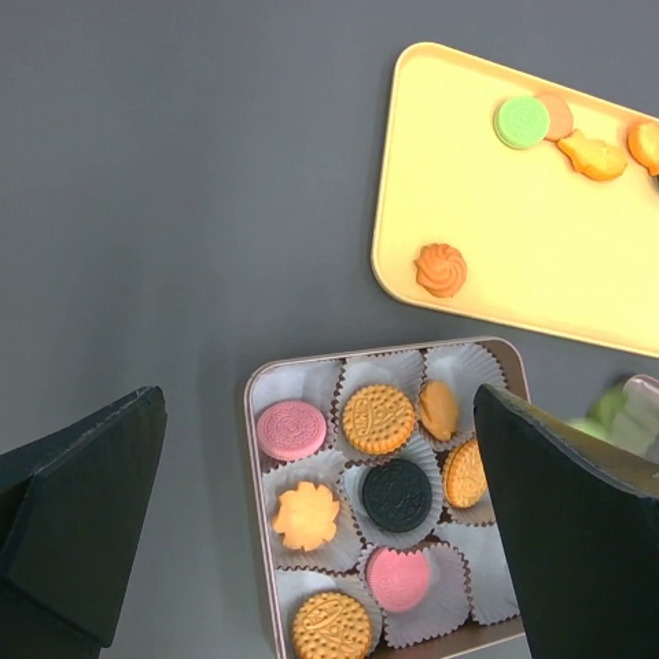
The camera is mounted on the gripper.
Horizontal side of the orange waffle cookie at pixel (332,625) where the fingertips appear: left
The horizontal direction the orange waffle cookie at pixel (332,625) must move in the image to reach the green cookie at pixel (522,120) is right.
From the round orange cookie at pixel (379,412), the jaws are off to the left as seen in the photo.
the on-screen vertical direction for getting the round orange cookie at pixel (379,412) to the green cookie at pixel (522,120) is up
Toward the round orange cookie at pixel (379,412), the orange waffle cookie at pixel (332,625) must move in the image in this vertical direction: up.
